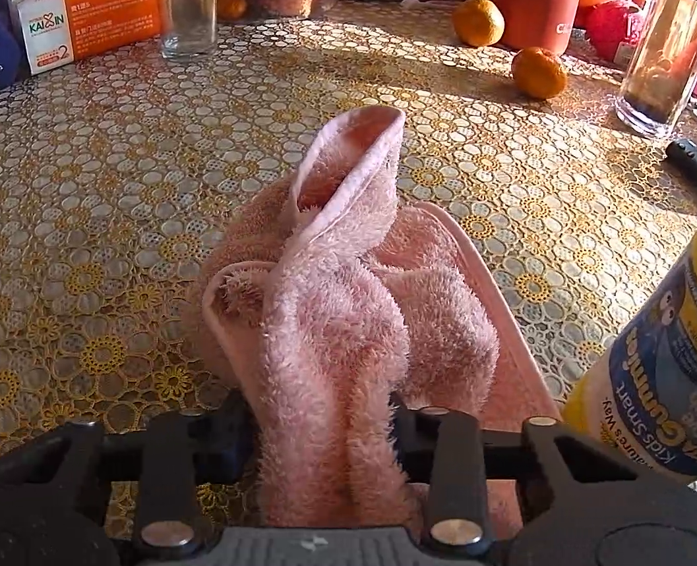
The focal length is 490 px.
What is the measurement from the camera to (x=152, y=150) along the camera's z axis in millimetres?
279

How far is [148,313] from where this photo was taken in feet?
0.662

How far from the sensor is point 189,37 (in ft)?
1.187

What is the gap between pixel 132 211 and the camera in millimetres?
242

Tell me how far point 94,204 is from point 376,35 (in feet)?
1.077

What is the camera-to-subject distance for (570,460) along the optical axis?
0.269 feet

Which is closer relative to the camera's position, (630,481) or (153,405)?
(630,481)

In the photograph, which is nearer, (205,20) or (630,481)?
(630,481)

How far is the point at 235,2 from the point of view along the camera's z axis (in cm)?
42.8

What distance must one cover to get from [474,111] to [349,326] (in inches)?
11.40

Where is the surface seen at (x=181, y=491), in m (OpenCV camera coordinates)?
(-0.025, 0.032, 0.067)

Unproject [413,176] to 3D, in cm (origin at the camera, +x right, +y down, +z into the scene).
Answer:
(3.9, -6.3, 28.7)

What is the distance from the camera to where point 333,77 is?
1.202ft

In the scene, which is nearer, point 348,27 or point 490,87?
point 490,87

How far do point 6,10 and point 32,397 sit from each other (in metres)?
0.408

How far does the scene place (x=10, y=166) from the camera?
10.20 inches

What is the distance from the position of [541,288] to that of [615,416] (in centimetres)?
10.9

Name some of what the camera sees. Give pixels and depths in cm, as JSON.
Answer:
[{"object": "pink fluffy towel", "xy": [338, 286], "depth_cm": 12.4}, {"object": "tissue box", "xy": [94, 10], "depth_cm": 33.6}]
